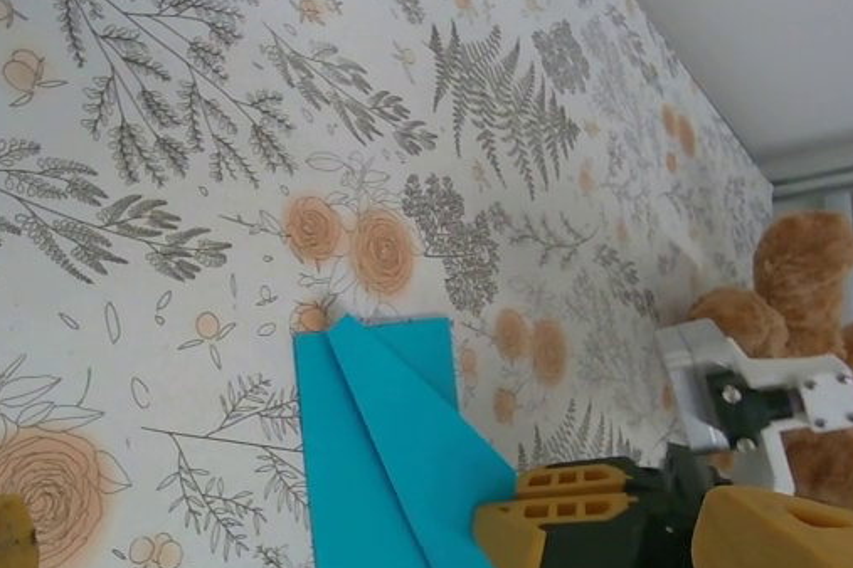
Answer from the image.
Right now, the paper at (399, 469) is 19.2 centimeters from the gripper tips.
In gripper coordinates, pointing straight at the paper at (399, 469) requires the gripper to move down.
